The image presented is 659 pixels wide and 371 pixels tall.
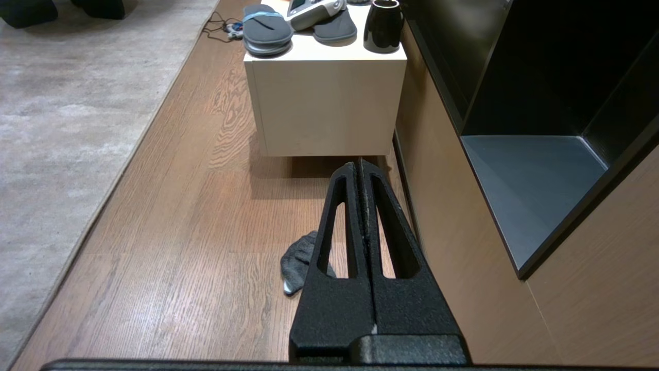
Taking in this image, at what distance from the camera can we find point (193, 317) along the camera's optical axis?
0.752 m

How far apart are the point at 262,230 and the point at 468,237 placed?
554 mm

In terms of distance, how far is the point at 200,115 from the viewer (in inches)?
50.86

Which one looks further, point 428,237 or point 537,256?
point 428,237

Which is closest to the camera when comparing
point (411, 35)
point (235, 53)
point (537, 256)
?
point (537, 256)

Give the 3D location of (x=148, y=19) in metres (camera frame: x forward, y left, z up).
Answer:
(1.883, 1.031, 0.936)

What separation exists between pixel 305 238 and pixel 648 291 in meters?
0.700

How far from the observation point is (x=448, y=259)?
0.667 metres

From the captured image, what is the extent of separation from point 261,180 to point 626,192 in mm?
911

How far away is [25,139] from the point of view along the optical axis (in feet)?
3.812

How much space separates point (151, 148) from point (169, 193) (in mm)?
241

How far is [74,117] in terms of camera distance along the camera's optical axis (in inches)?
49.24

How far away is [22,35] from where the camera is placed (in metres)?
1.712

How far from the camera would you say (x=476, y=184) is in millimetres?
546

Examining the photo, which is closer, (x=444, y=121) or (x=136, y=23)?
(x=444, y=121)

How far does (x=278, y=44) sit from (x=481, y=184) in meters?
0.534

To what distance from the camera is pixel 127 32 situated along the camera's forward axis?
1772 mm

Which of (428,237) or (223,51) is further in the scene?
(223,51)

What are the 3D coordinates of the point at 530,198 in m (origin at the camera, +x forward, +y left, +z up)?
(0.504, -0.314, -0.025)

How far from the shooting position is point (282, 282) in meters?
0.816

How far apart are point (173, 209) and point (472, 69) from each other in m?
0.861

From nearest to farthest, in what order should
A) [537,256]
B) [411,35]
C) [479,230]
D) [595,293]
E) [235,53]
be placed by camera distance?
[595,293] → [537,256] → [479,230] → [411,35] → [235,53]

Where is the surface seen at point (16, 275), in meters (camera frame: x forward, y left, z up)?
(0.805, 0.769, -0.231)
